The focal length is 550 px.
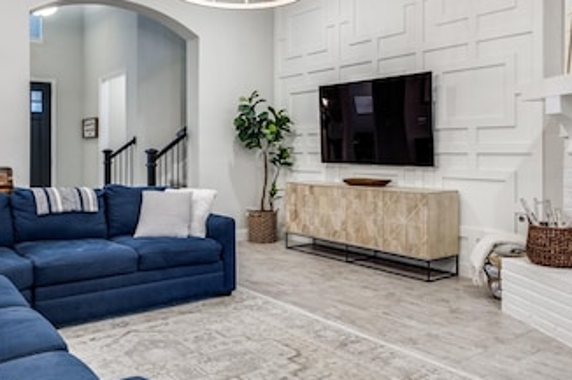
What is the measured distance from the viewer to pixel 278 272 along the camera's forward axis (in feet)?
16.2

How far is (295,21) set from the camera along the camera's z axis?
252 inches

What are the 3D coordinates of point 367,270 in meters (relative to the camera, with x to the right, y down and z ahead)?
(0.73, 0.71, 5.01)

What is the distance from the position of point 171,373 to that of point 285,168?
4.17 m

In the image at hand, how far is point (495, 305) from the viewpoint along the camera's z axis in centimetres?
384

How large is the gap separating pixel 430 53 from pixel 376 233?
5.56 ft

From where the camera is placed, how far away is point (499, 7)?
4.30 meters

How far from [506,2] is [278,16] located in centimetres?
308

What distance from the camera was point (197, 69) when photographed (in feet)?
20.3

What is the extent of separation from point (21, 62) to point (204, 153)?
82.5 inches

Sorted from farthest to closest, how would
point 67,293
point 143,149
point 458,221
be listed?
point 143,149 > point 458,221 > point 67,293

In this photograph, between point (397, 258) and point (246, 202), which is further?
point (246, 202)

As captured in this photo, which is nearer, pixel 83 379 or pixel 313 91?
pixel 83 379

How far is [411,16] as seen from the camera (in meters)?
5.05

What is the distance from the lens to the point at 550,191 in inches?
160

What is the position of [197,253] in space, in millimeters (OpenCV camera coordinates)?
(-623, 436, 3950)

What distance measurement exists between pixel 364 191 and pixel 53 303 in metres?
2.81

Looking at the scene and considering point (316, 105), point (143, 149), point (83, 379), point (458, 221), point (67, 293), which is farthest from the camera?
point (143, 149)

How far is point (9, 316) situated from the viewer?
228 centimetres

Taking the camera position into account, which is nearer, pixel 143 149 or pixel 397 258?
pixel 397 258

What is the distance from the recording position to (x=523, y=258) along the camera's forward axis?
3828 mm

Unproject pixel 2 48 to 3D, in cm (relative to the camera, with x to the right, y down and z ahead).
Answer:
(-256, -129, 494)

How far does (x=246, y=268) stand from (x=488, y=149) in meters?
2.33
